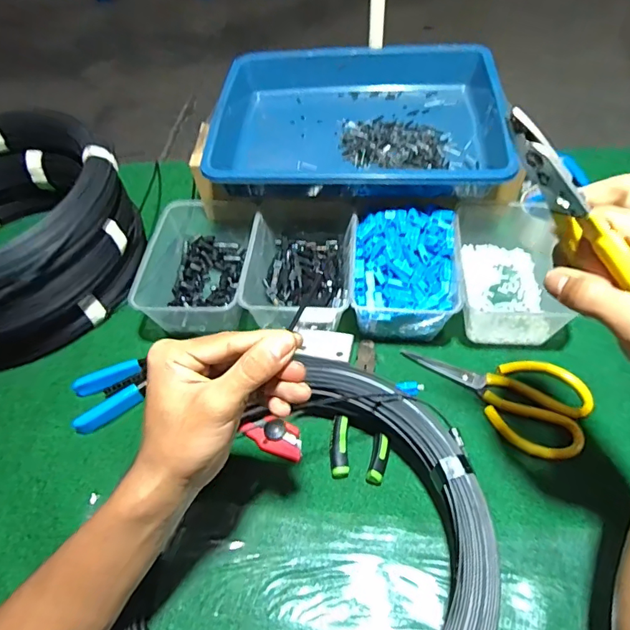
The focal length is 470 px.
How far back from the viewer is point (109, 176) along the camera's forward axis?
54.1cm

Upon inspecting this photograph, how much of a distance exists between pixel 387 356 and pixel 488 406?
11.6 cm

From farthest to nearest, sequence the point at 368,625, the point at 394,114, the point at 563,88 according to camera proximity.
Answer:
the point at 563,88 → the point at 394,114 → the point at 368,625

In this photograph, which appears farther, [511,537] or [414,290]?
[414,290]

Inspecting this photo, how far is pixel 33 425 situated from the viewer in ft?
1.64

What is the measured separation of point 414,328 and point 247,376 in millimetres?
281

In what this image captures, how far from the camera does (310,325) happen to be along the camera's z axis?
1.769ft

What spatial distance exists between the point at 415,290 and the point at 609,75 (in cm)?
227.7

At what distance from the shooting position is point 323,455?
1.506ft

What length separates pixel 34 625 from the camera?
0.28m

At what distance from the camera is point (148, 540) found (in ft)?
0.97

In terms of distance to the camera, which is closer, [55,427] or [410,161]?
[55,427]

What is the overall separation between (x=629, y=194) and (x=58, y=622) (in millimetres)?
425

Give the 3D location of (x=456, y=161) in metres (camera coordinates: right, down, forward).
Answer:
(0.173, -0.187, 0.579)

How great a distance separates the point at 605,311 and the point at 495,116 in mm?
401

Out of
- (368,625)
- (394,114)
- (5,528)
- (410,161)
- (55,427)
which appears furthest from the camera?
(394,114)

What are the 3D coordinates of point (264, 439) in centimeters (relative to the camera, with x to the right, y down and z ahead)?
(-4.9, 12.2, 46.4)

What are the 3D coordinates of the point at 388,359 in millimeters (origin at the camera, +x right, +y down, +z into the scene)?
(81, 50, 520)

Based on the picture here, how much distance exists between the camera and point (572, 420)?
44.8cm

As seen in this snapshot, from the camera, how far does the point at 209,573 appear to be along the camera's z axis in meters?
0.40

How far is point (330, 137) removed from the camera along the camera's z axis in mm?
623

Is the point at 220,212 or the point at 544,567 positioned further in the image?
the point at 220,212

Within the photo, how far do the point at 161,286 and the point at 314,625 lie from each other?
415 mm
